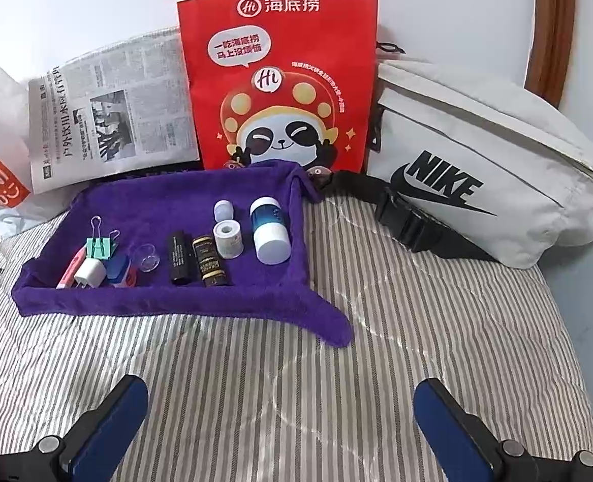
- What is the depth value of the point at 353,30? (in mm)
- about 301 millimeters
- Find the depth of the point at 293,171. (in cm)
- about 39.1 centimeters
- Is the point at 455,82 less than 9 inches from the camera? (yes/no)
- no
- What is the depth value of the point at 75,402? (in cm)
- about 20.8 centimeters
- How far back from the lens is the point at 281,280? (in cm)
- about 30.7 centimeters
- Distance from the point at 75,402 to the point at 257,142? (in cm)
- about 36.9 centimeters
